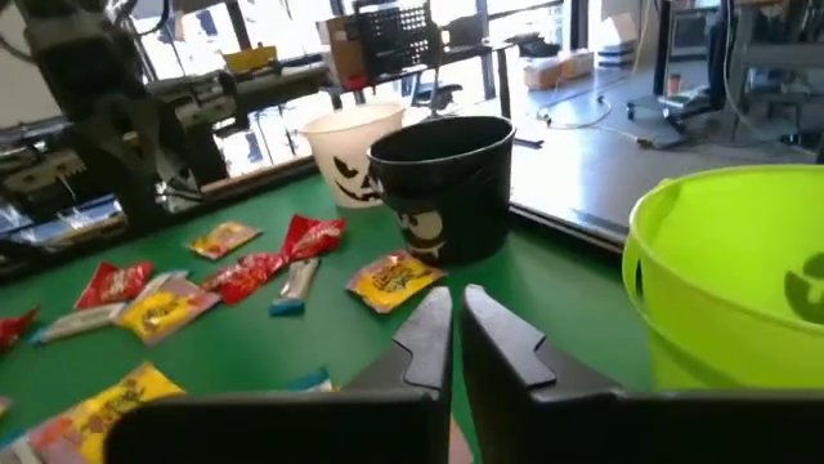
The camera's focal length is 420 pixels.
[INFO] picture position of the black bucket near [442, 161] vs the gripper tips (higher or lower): higher
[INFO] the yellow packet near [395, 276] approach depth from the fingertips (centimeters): 27
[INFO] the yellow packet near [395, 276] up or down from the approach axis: down
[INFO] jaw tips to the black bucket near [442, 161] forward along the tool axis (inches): 10
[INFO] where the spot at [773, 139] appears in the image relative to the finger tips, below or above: above
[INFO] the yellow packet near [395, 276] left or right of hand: left
